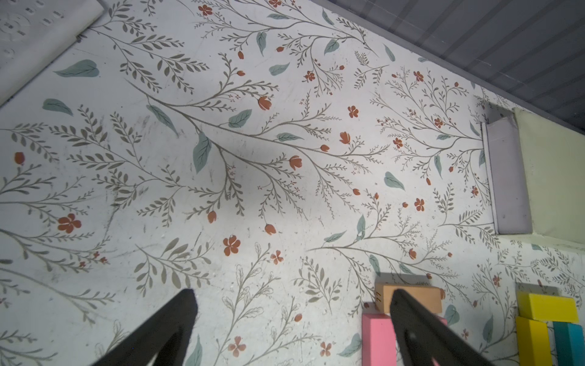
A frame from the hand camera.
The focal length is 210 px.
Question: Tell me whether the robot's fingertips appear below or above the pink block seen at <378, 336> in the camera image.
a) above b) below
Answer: a) above

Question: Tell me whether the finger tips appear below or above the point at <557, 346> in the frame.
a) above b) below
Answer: a) above

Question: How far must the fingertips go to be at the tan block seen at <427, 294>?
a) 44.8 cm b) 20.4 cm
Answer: b) 20.4 cm

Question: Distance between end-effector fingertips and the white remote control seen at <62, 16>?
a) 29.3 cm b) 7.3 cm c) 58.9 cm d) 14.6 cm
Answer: a) 29.3 cm

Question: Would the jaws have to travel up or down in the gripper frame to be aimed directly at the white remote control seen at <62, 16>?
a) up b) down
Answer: a) up

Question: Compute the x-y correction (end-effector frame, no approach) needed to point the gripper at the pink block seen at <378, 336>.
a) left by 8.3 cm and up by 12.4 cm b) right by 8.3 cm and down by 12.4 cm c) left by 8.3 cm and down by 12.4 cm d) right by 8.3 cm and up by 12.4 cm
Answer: b) right by 8.3 cm and down by 12.4 cm

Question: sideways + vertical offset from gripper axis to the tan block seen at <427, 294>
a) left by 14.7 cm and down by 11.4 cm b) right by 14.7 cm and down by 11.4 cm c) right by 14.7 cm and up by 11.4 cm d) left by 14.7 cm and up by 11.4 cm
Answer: b) right by 14.7 cm and down by 11.4 cm

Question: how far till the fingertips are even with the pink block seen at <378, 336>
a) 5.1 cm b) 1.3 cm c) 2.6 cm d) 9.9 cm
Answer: a) 5.1 cm

